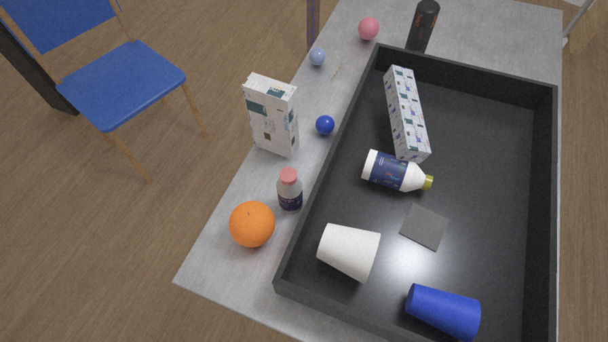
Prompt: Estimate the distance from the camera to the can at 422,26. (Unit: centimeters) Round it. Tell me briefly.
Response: Roughly 80 cm.

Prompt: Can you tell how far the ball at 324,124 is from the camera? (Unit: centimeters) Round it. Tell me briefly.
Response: Approximately 72 cm.

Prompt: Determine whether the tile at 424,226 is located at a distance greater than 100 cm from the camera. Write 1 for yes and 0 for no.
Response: 0

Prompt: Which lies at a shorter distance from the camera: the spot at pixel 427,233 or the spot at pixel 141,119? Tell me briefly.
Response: Closer: the spot at pixel 427,233

